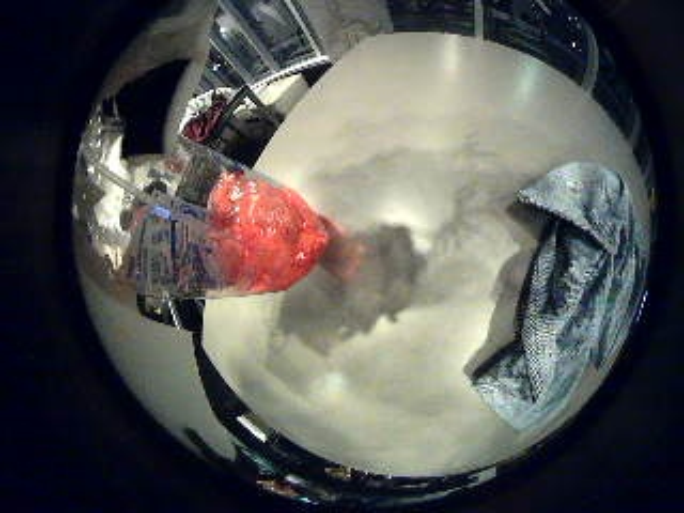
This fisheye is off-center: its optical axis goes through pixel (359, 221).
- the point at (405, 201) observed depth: 15 centimeters
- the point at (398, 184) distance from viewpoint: 15 centimeters
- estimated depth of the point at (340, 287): 14 centimeters
